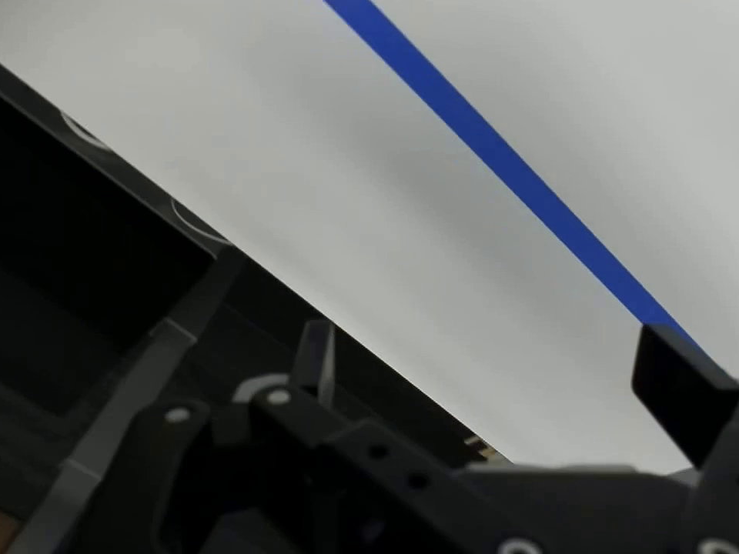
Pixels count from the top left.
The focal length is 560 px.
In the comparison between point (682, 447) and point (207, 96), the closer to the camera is point (682, 447).
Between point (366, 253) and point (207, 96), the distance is 7.4 in.
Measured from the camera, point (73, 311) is 34.2 in away.
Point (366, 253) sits 20.3 in from the camera.
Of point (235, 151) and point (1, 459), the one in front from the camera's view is point (235, 151).
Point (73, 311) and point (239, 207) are 19.9 in apart.
